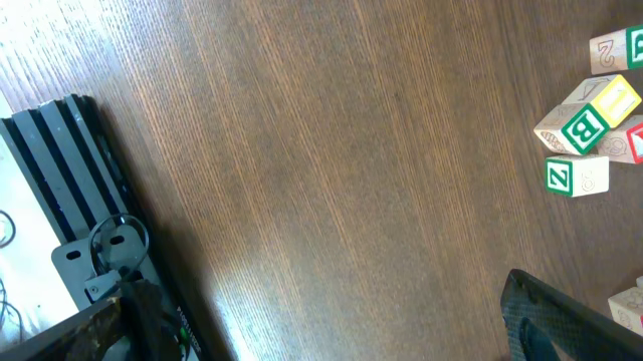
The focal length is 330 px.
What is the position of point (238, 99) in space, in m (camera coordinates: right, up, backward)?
(-0.067, 0.065, -0.260)

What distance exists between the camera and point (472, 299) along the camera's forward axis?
1.003ft

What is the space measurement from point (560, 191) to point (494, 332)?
0.148 meters

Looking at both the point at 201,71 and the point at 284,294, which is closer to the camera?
the point at 201,71

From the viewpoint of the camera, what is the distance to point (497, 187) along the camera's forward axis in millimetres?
288

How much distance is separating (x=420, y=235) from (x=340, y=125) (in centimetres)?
12.1

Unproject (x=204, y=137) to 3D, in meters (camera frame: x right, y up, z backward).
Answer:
(-0.095, 0.035, -0.264)

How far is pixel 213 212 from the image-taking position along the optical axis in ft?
0.902

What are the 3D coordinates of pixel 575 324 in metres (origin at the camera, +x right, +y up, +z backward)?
(0.049, -0.028, -0.062)

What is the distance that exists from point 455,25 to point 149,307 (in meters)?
0.284

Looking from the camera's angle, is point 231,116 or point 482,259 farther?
point 482,259

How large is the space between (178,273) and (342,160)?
16.6cm

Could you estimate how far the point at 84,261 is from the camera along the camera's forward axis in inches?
9.73

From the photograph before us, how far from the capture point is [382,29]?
0.849 ft

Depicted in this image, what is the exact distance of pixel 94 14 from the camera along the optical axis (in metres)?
0.242

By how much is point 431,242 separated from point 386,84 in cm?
14.4

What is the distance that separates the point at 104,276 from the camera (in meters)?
0.259

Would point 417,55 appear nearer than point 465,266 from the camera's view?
Yes

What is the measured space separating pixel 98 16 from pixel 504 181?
0.355 m

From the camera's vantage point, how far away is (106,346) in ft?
0.222

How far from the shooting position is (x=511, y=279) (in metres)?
0.085
